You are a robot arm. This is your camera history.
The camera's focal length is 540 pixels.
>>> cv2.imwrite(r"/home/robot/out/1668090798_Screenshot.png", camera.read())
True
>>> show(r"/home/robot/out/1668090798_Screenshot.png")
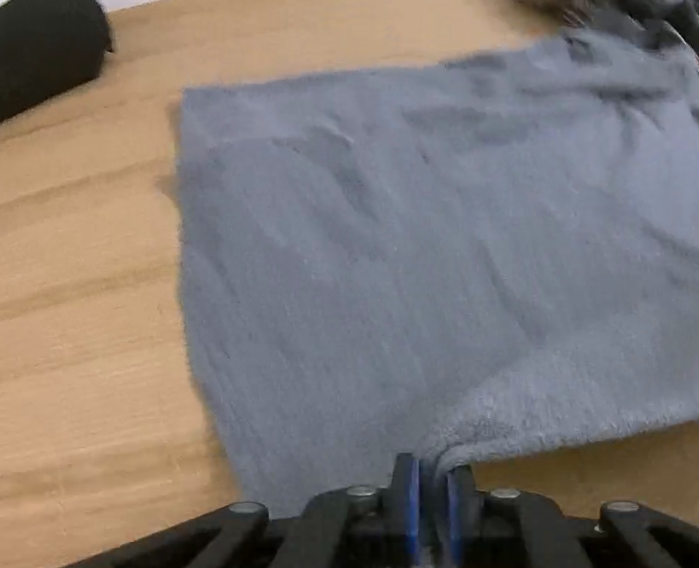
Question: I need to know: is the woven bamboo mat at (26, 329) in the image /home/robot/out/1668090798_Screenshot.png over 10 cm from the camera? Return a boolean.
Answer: true

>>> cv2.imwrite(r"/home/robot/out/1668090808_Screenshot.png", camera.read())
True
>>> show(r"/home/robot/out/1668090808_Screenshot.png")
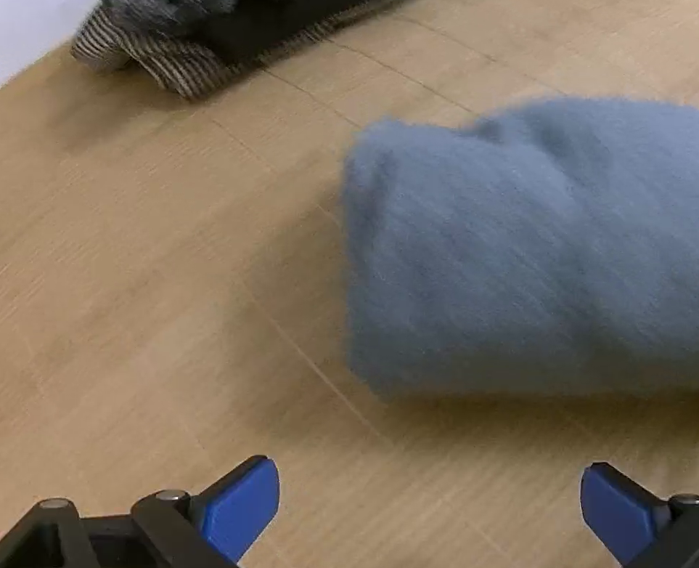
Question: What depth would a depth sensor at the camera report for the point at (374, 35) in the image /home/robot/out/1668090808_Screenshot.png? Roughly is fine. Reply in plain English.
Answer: Maybe 40 cm.

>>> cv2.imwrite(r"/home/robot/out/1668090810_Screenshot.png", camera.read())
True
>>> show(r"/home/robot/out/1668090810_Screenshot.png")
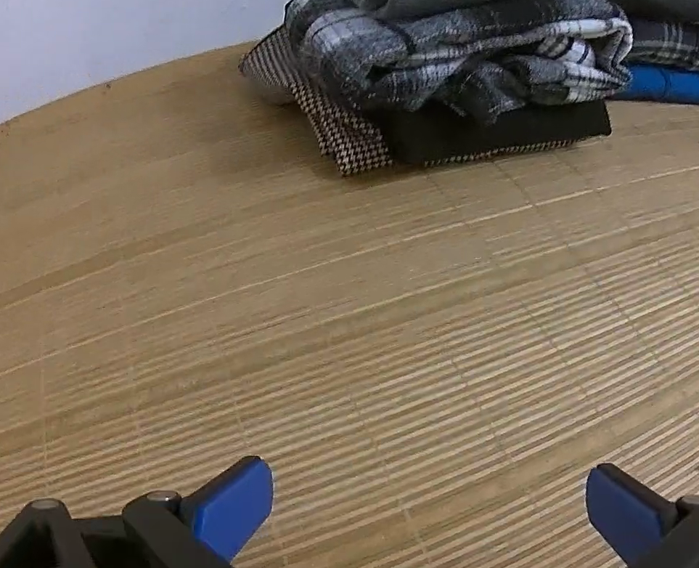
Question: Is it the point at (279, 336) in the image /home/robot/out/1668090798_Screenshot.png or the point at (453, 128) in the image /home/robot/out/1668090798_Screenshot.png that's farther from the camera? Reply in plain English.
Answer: Farther: the point at (453, 128) in the image /home/robot/out/1668090798_Screenshot.png

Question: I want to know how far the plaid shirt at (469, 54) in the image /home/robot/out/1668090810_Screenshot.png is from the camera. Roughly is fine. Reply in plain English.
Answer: Looks like 36 cm.

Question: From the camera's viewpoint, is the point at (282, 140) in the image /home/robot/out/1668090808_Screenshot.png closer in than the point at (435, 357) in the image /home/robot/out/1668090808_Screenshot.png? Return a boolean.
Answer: false

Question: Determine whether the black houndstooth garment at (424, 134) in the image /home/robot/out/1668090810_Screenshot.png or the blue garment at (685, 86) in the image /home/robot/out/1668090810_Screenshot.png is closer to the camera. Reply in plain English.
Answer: I'd say the black houndstooth garment.

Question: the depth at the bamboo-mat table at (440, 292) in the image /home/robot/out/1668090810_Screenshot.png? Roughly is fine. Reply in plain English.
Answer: It's about 32 cm away.

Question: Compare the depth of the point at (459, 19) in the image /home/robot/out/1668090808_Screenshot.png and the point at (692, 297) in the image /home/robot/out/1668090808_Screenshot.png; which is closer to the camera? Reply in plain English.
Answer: The point at (692, 297) in the image /home/robot/out/1668090808_Screenshot.png is in front.

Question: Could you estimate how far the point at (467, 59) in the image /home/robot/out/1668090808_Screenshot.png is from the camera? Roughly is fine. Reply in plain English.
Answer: Maybe 36 cm.

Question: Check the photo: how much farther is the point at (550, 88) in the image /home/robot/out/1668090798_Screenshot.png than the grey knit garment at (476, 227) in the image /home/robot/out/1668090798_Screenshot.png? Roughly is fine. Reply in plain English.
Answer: Something like 11 cm.

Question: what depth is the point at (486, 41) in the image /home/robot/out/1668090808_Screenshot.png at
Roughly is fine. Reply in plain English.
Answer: 37 cm.

